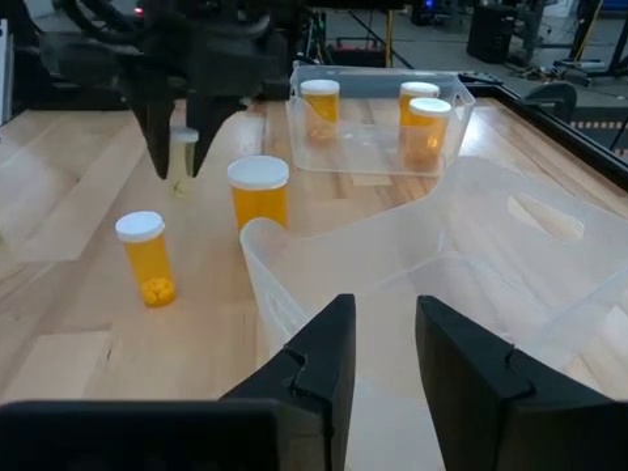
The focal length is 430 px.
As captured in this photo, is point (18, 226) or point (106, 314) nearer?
point (106, 314)

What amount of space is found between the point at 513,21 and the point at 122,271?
4.65 meters

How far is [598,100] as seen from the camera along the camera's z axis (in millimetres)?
3997

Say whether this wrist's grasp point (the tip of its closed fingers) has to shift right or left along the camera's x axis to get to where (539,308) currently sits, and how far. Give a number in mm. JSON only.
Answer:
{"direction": "right", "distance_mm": 144}

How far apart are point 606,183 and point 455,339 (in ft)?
1.65

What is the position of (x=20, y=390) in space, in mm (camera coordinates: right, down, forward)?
(-159, 84, 242)

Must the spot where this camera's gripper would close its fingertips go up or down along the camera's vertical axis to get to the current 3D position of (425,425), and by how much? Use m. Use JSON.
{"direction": "down", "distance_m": 0.082}

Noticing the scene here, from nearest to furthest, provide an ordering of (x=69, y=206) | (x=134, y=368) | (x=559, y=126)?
(x=134, y=368) < (x=69, y=206) < (x=559, y=126)

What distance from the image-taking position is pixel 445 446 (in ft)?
0.28

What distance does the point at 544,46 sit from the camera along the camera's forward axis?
4.10 meters

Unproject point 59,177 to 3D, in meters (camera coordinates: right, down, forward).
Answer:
(-0.261, -0.060, 0.459)

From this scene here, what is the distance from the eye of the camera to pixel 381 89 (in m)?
0.67

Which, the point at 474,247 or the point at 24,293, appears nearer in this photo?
the point at 24,293

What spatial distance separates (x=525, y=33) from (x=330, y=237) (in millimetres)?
4763

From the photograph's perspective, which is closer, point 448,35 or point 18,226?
point 18,226

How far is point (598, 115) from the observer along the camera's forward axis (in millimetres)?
3636

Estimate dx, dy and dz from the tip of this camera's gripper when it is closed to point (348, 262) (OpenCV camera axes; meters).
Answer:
(0.006, 0.000, 0.195)

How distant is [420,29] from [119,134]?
17.294ft

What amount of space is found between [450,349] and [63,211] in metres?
0.41

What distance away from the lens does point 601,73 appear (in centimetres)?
403.1

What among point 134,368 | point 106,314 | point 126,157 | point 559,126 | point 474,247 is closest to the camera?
point 134,368

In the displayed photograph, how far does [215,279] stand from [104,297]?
0.07 m

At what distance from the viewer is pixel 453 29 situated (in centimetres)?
487.9

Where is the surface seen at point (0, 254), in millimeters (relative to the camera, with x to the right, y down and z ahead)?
(-242, 15, 348)

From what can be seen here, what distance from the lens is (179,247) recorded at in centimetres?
35.6

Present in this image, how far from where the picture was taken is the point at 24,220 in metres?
0.39

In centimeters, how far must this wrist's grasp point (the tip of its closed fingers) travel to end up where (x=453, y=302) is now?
21.0
